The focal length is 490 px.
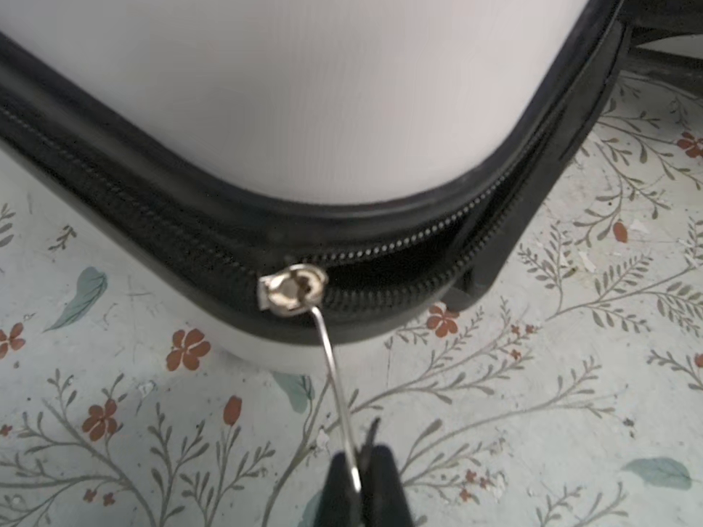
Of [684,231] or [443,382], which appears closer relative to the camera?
[443,382]

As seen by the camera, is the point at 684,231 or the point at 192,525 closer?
the point at 192,525

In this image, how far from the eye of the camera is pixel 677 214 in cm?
24.4

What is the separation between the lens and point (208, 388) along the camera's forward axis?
0.642 ft

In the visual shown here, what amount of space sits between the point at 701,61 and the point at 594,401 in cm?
13.8

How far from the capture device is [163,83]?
70 mm

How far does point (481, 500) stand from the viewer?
187 mm

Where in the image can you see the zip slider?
(292, 289)

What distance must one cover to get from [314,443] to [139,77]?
0.15 meters

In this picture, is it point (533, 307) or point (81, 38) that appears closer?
point (81, 38)

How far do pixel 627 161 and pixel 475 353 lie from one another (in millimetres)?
138

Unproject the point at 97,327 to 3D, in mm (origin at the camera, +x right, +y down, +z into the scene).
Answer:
(-101, 23, 202)

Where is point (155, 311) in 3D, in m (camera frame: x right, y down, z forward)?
(-0.080, 0.017, 0.206)

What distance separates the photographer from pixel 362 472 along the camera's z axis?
90 millimetres

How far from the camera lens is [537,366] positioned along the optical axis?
0.682ft

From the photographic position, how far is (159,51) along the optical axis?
67mm

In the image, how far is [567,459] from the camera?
19.5 cm
